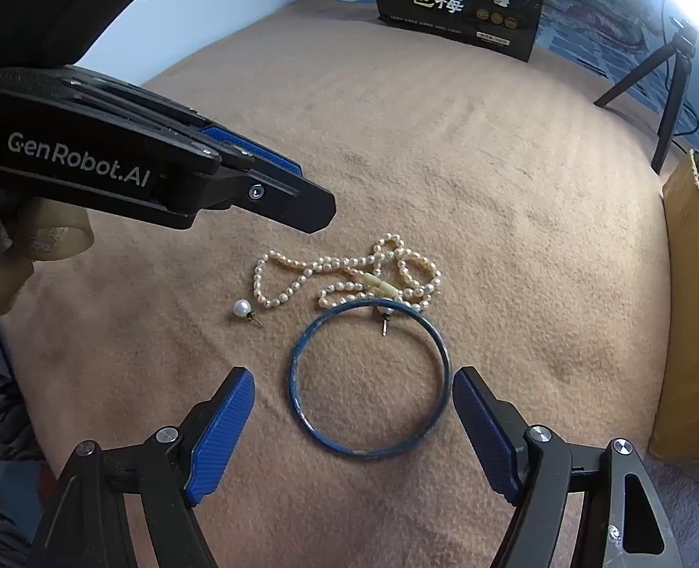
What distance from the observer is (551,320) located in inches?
5.30

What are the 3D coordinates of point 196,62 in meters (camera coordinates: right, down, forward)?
(-0.225, -0.324, 0.335)

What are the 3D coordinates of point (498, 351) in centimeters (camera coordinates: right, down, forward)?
(6.9, 3.1, 13.2)

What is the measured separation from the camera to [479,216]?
0.168 m

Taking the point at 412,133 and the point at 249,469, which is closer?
the point at 249,469

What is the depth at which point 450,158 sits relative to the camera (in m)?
0.191

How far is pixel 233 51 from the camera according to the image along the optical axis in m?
0.337

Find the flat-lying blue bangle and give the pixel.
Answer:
(368, 380)

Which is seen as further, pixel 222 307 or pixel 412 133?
pixel 412 133

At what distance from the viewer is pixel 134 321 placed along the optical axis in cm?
15.4

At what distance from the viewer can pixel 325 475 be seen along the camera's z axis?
11.3 cm

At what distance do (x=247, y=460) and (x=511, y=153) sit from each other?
0.251 metres

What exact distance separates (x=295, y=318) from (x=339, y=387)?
39mm

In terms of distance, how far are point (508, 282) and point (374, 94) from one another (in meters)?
0.198

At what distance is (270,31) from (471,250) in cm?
47.8

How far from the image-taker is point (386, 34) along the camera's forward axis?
12.88 inches

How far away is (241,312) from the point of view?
0.147 meters

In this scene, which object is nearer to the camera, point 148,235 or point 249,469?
point 249,469
